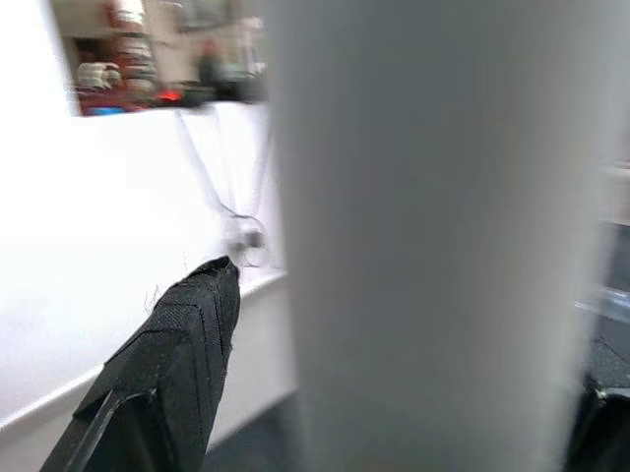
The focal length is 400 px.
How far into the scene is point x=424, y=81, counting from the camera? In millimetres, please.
39mm.
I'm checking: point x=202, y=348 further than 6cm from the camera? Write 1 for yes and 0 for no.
1
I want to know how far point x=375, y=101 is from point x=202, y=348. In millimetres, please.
56mm.
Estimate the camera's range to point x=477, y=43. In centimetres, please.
3.6cm.
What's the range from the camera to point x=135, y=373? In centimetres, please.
6.3cm.
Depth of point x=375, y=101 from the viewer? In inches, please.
1.6in.
